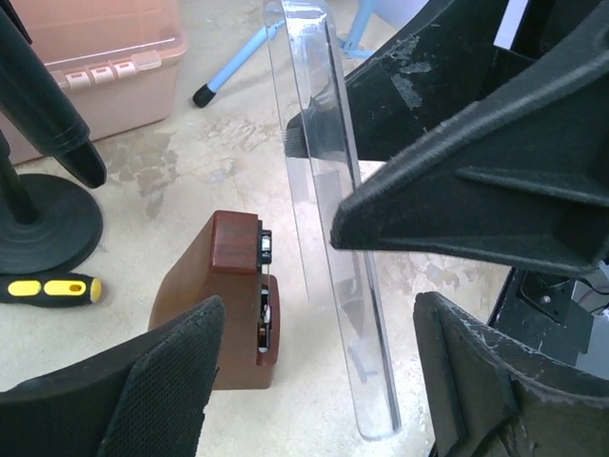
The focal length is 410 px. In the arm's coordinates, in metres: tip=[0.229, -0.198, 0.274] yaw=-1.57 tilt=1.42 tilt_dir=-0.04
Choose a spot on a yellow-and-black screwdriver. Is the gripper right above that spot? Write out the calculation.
Yellow-and-black screwdriver: at (48, 289)
Where the gripper would land: (325, 301)
Offset right in the image ≈ -0.173 m
Offset up in the image ≈ 0.080 m
Image right, in the arm's axes = (cos(yaw), sin(yaw)) = (cos(-1.57), sin(-1.57)) = (0.001, -1.000)
Image up, in the arm's axes = (-sin(yaw), cos(yaw)) = (1.000, 0.001)
Move = offset right · image right + offset up · image up = -0.173 · (0.001, -1.000) + 0.080 · (1.000, 0.001) = (0.080, 0.173) m
New position = tip + move = (0.229, -0.198) + (0.080, 0.173) = (0.309, -0.025) m
Distance to move = √(0.080² + 0.173²) = 0.191 m
Lined up (within 0.02 m)? 0.191 ≥ 0.02, so no
